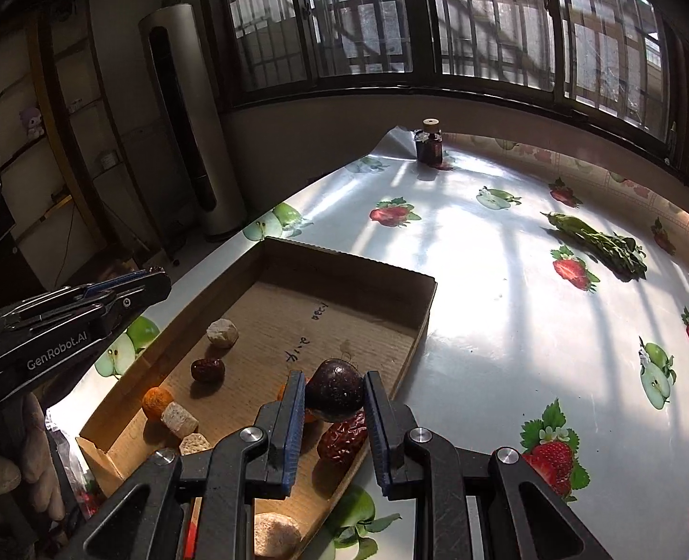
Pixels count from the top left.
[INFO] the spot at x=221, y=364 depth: 22cm
